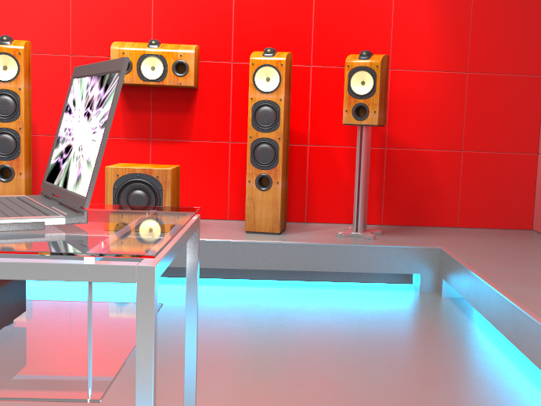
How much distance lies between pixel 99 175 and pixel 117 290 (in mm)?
1111

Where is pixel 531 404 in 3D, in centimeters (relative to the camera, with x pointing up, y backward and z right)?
(-66, -222, 85)

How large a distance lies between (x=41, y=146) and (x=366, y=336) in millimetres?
2574

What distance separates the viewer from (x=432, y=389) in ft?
7.66

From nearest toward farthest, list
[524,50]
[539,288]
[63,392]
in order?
[63,392] → [539,288] → [524,50]

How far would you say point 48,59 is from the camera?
173 inches

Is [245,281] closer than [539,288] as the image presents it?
No

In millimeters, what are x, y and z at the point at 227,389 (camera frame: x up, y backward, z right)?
(-615, -2298, -141)

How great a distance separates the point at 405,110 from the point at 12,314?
11.4 feet

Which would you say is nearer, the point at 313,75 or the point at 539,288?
the point at 539,288

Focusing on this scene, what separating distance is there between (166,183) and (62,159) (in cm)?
249

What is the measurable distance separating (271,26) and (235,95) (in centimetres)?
48

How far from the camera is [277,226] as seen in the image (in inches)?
156

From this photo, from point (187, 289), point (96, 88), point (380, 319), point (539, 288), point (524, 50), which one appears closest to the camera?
point (96, 88)

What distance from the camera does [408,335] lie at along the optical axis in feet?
9.64

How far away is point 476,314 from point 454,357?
692 mm

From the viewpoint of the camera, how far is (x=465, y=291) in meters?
3.18

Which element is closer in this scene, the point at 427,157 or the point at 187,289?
the point at 187,289

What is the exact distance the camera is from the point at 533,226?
4464 millimetres

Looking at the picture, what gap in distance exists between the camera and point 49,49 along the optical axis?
173 inches

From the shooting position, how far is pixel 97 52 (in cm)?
439

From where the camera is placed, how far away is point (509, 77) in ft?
14.3

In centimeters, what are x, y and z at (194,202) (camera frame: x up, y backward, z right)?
(0, -449, -48)
